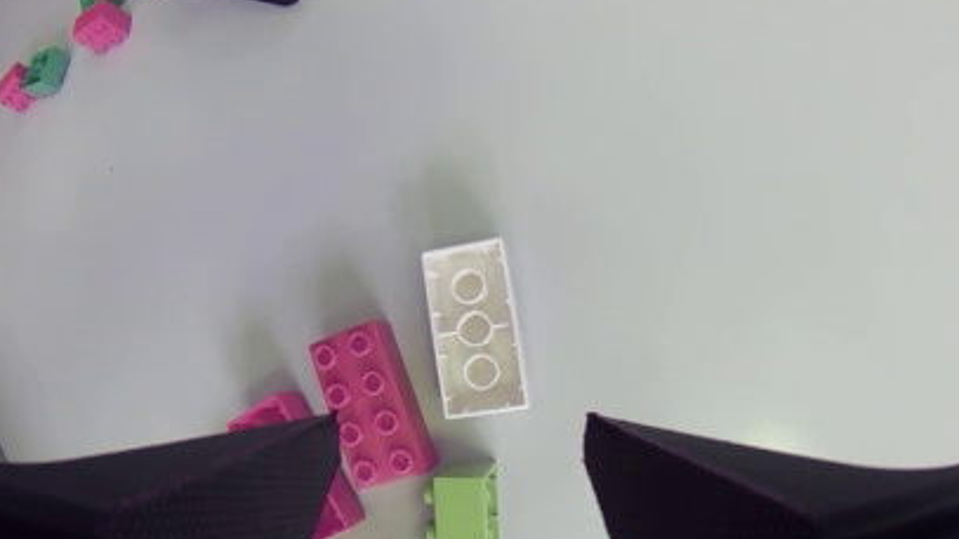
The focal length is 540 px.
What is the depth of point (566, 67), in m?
0.225
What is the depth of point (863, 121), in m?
0.196
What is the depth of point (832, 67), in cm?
20.1
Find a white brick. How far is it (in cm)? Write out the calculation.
Position in the image: (477, 325)
Opposite edges: (461, 245), (487, 415)
Apparent size = √((487 - 461)² + (415 - 245)²) = 172 px
Actual size ≈ 6.4 cm
Depth = focal length × actual size / apparent size = 540 × 6.4 / 172 = 20.1 cm
